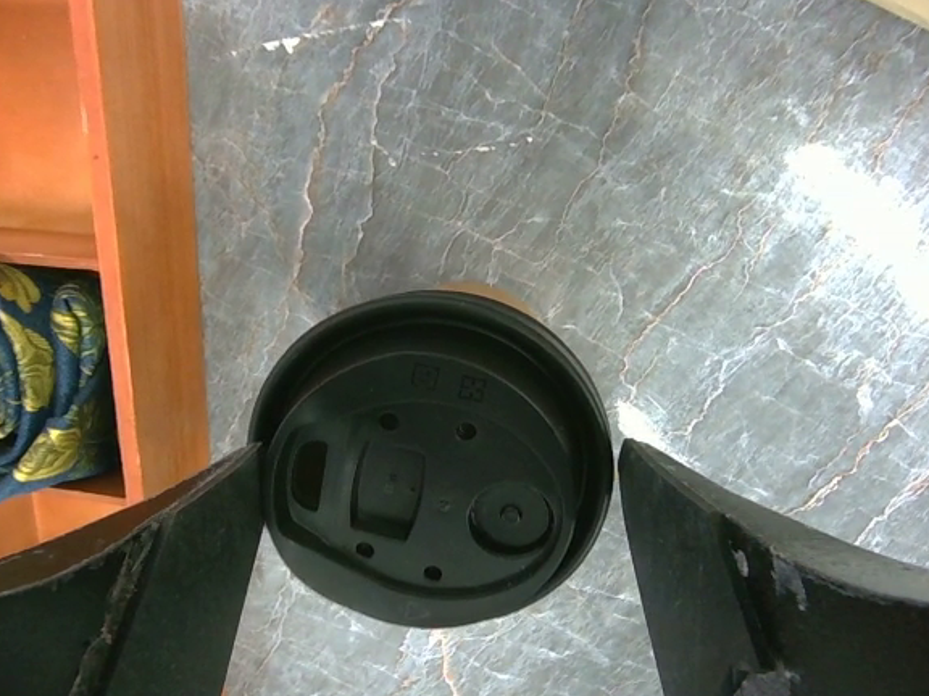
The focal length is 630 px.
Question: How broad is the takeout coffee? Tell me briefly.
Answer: About 78 millimetres, judging by the image.

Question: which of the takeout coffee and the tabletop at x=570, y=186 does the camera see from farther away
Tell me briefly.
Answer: The tabletop, by depth.

